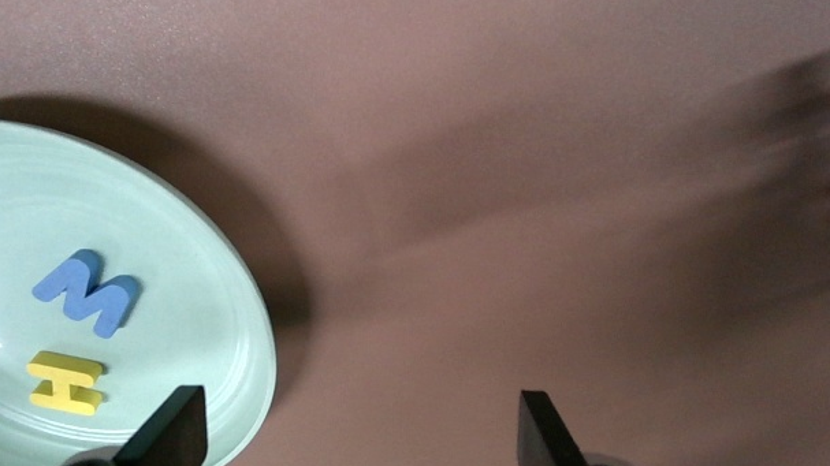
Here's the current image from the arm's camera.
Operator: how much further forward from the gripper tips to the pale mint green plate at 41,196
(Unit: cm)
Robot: 6.1 cm
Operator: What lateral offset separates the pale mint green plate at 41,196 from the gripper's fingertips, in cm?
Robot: left by 13.8 cm
